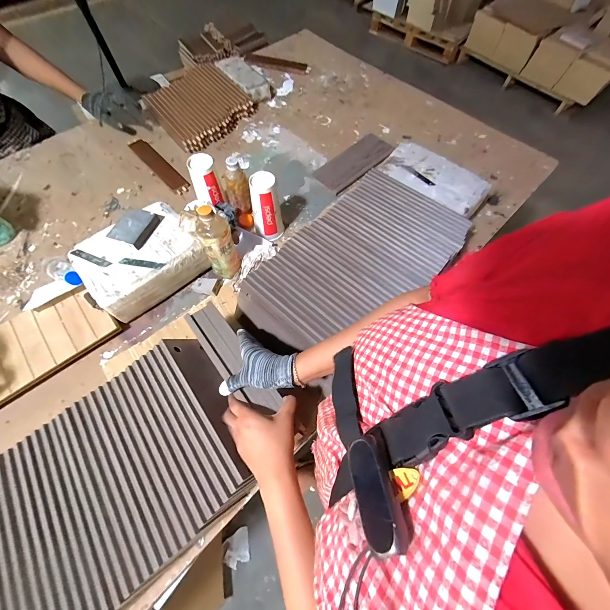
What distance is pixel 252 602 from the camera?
109.4 cm

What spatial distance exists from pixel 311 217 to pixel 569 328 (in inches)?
29.60

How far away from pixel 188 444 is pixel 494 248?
0.516 m

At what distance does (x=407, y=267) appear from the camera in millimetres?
606

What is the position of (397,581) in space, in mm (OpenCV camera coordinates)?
(55, 164, 163)

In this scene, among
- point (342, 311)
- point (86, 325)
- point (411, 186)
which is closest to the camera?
point (342, 311)

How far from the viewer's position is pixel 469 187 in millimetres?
735

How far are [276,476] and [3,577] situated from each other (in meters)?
0.412

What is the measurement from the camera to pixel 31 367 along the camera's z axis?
590 millimetres

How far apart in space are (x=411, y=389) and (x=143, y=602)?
0.570m

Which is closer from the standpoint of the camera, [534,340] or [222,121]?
[534,340]

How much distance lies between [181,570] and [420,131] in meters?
1.373

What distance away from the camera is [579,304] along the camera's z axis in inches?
6.29

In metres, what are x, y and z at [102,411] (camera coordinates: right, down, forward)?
(-0.356, 0.186, 0.482)

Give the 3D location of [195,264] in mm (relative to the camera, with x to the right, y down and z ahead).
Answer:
(-270, -101, 676)

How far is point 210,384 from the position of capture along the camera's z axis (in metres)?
0.548

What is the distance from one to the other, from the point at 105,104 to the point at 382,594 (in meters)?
1.270

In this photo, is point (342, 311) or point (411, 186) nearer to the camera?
point (342, 311)

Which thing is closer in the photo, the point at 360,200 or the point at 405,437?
the point at 405,437

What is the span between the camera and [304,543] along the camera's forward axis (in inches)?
12.77

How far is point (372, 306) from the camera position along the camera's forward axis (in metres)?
0.561

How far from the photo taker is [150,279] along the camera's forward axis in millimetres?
610

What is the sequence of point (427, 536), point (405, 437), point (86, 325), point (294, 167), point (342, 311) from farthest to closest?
point (294, 167) > point (86, 325) > point (342, 311) > point (405, 437) > point (427, 536)
